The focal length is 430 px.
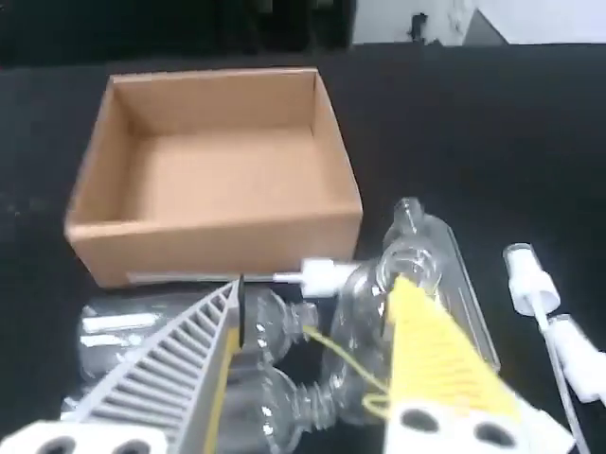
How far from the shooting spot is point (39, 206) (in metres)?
0.30

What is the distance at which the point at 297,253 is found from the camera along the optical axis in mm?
241

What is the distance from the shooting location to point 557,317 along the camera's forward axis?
24.4 centimetres

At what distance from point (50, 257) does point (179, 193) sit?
0.299ft

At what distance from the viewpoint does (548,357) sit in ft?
0.78

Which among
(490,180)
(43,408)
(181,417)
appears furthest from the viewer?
(490,180)

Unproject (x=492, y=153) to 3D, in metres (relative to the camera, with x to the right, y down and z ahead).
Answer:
(0.162, -0.054, 0.348)

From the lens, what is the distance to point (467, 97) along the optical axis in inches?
15.72

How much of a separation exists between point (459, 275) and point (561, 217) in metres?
0.13

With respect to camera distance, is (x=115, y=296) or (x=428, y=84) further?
(x=428, y=84)

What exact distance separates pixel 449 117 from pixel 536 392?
0.24 m

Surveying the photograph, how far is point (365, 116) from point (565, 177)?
163 millimetres

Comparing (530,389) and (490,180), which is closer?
(530,389)

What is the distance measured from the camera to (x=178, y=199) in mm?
305

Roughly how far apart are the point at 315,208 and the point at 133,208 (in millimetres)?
145

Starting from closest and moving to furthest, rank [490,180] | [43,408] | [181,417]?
[181,417]
[43,408]
[490,180]

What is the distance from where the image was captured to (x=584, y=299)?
26.2cm

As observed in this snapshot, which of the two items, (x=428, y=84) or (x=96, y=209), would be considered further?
(x=428, y=84)

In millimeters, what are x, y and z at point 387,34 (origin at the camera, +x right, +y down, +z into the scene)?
(397, -769, 1787)

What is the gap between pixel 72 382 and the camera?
0.22 m

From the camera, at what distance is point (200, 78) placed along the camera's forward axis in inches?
12.35

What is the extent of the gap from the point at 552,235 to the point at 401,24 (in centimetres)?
169.3

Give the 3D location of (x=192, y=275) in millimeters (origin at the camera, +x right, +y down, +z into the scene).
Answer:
(-58, 32, 250)
